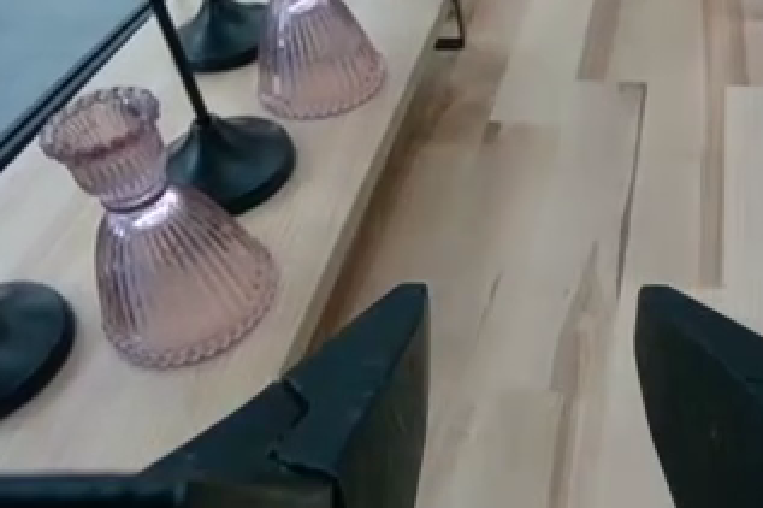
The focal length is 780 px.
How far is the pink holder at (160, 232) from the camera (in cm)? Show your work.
Physical size: about 10.2 cm
Edges: (57, 115), (227, 349)
Size in the image = sqrt((227 - 57)^2 + (349 - 115)^2) = 289 px
Distance = focal length * physical size / size in the image = 780 * 10.2 / 289 = 27.5 cm
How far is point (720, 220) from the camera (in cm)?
37.2
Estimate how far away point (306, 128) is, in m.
0.394
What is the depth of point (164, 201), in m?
0.276
